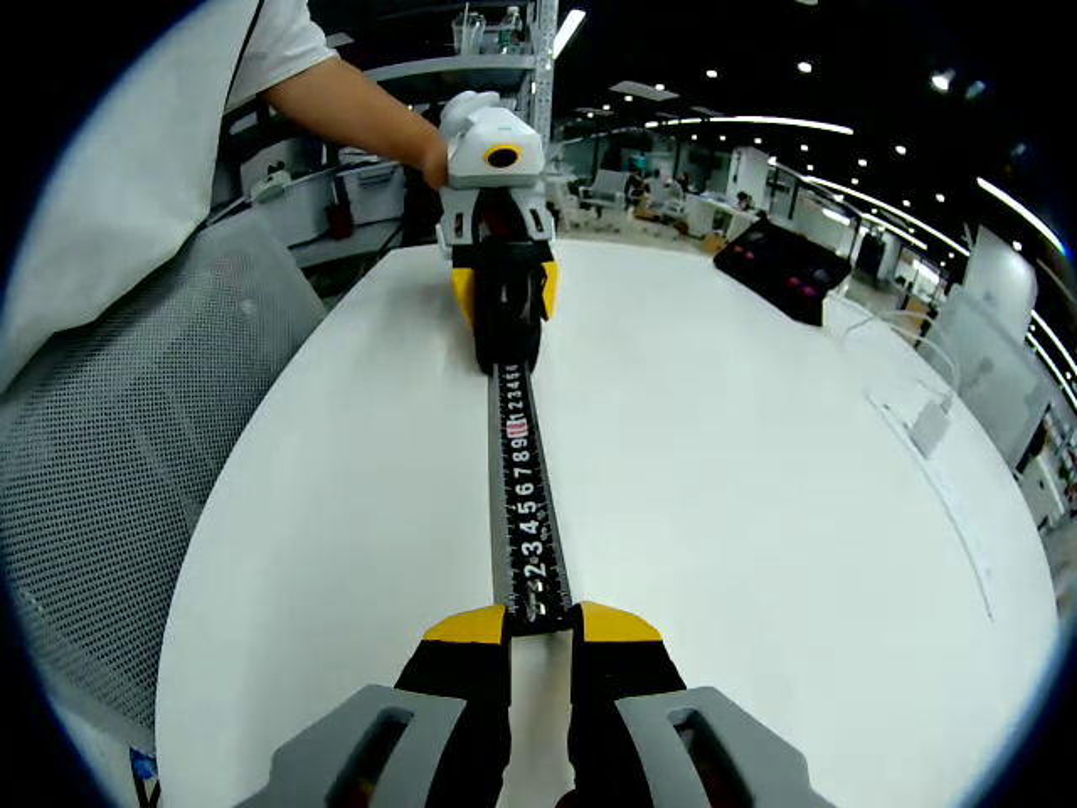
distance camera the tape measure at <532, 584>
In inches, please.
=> approximately 4.7 in
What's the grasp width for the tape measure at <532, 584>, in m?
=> approximately 0.027 m
